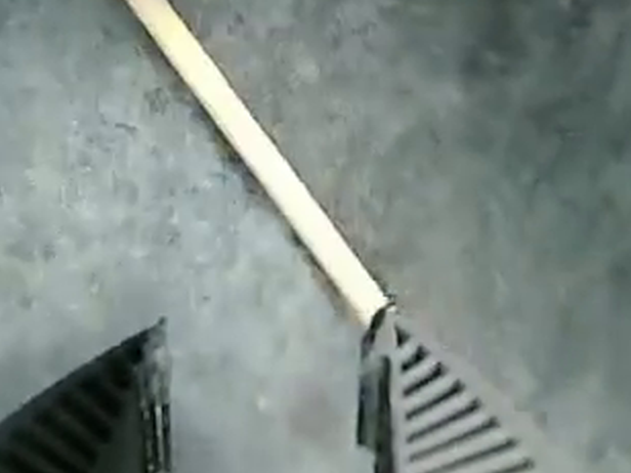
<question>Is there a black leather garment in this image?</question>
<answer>no</answer>
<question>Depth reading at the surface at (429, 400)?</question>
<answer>around 0.11 metres</answer>
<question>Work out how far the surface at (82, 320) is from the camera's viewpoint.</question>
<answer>around 0.16 metres</answer>
